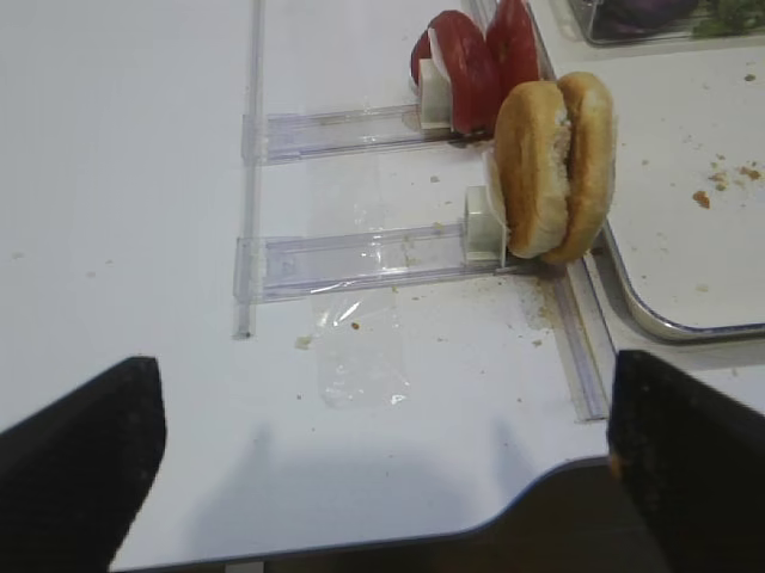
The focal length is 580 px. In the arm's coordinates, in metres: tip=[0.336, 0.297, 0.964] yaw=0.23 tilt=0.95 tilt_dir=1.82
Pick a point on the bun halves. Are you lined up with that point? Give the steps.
Bun halves: pixel (554, 166)
Going straight down, the gripper lands at: (391, 525)
Error right in the image ≈ 0.072 m
Error up in the image ≈ 0.128 m
Image right, in the arm's axes = (cos(yaw), sin(yaw)) = (cos(0.23), sin(0.23)) = (0.974, 0.228)
Image up, in the arm's axes = (-sin(yaw), cos(yaw)) = (-0.228, 0.974)
Move = error right · image right + error up · image up = 0.072 · (0.974, 0.228) + 0.128 · (-0.228, 0.974) = (0.041, 0.141) m
Goal = tip + move = (0.336, 0.297) + (0.041, 0.141) = (0.377, 0.438) m
Length of the move = √(0.041² + 0.141²) = 0.147 m
Lined up (within 0.02 m)? 0.147 ≥ 0.02, so no
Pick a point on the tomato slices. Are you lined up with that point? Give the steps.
Tomato slices: pixel (472, 67)
Going straight down, the gripper lands at: (391, 525)
Error right in the image ≈ 0.050 m
Error up in the image ≈ 0.230 m
Image right, in the arm's axes = (cos(yaw), sin(yaw)) = (cos(0.23), sin(0.23)) = (0.974, 0.228)
Image up, in the arm's axes = (-sin(yaw), cos(yaw)) = (-0.228, 0.974)
Move = error right · image right + error up · image up = 0.050 · (0.974, 0.228) + 0.230 · (-0.228, 0.974) = (-0.004, 0.235) m
Goal = tip + move = (0.336, 0.297) + (-0.004, 0.235) = (0.332, 0.532) m
Length of the move = √((-0.004)² + 0.235²) = 0.235 m
Lined up (within 0.02 m)? 0.235 ≥ 0.02, so no
